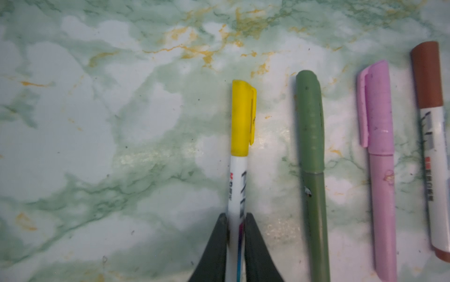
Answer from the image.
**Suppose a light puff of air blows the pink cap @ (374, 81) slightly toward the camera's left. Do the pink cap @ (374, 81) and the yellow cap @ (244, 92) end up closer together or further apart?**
Closer together

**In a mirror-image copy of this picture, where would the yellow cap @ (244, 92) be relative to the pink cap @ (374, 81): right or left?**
Right

